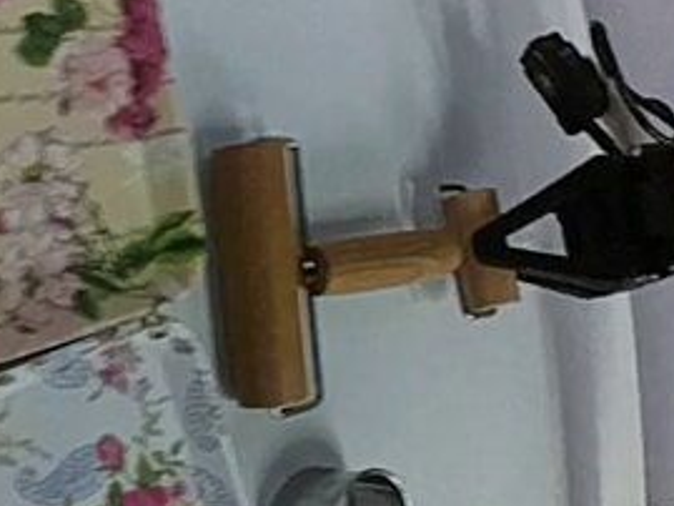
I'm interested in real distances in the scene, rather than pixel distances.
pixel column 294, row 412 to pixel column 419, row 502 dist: 11.4 centimetres
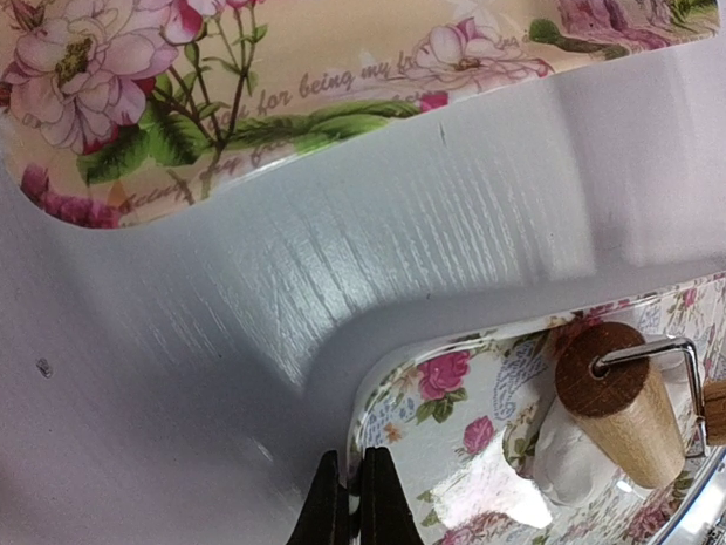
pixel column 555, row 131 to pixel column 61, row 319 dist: 14.0 centimetres
